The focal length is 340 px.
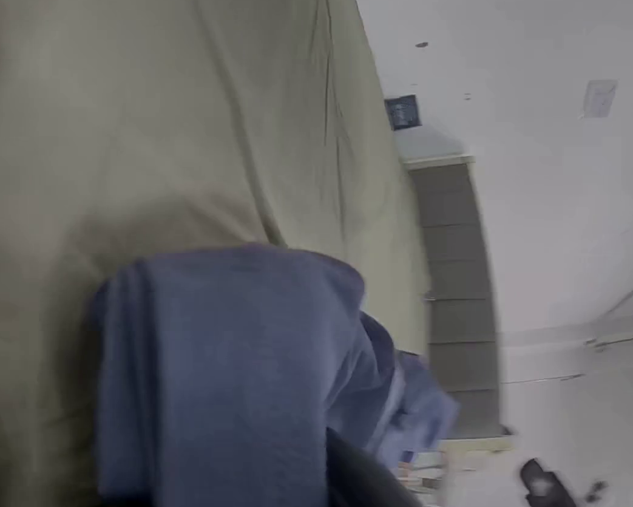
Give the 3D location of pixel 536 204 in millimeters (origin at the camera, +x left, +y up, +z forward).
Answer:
(-1244, 271, 1694)

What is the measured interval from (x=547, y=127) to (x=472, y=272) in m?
0.730

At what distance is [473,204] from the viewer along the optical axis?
1396 millimetres

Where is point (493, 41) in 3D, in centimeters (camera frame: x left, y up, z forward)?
(-62.6, 71.3, 94.8)

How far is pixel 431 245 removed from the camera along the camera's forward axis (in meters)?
1.340

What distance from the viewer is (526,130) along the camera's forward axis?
126.9cm

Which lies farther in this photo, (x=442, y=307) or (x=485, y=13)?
(x=442, y=307)

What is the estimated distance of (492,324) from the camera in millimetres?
1154

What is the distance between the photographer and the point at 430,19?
3.017ft

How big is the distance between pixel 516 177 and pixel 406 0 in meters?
1.053

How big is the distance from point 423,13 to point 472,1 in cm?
17.0

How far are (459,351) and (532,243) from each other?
137.6cm

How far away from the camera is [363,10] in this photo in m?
0.915

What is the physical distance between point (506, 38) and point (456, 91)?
0.293 meters

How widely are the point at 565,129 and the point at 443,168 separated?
24.07 inches

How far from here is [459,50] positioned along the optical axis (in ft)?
3.289

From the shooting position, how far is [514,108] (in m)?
1.183

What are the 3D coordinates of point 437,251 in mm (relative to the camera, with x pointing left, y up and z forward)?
(-482, 7, 1323)

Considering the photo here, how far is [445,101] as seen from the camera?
121.6 cm
